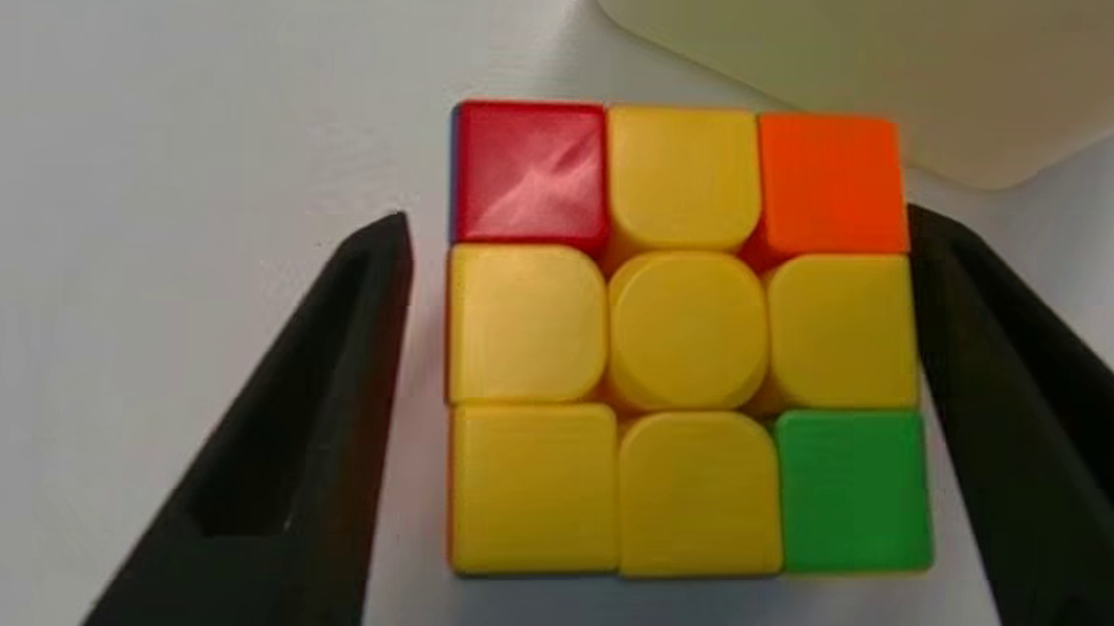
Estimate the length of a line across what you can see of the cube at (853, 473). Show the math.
Real size ≈ 1.7 cm
Edges: (851, 411), (857, 571)
Size in the image = √((857 − 851)² + (571 − 411)²) = 160 px
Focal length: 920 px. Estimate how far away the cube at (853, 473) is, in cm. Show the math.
Depth = focal length × real size / size in the image = 920 × 1.7 / 160 = 9.8 cm
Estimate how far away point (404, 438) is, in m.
0.155
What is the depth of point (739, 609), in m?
0.154
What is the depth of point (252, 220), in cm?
16.1
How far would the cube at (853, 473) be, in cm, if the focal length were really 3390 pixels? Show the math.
Depth = focal length × real size / size in the image = 3390 × 1.7 / 160 = 36.0 cm
